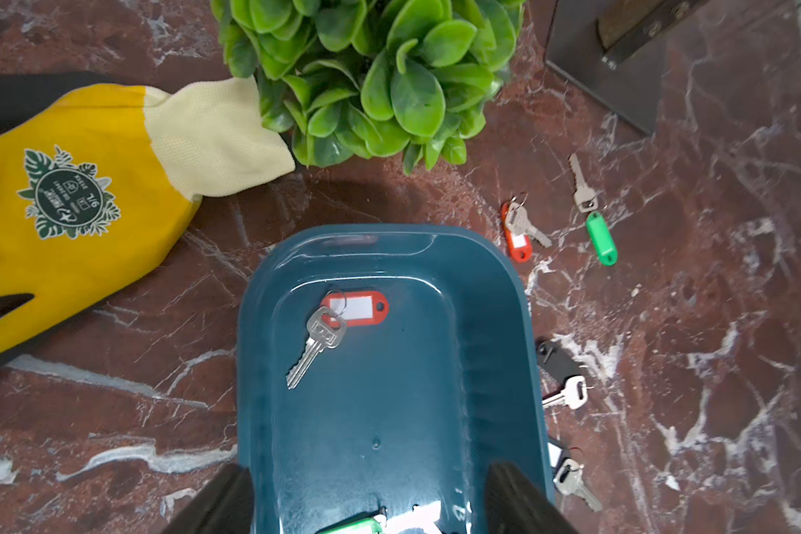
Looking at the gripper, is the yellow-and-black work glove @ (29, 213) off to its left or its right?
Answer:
left
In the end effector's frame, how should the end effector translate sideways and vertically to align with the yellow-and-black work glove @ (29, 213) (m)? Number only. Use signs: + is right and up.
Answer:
-0.169, 0.037
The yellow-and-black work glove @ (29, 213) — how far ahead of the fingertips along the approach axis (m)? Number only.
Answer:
0.110
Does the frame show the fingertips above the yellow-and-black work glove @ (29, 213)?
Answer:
no
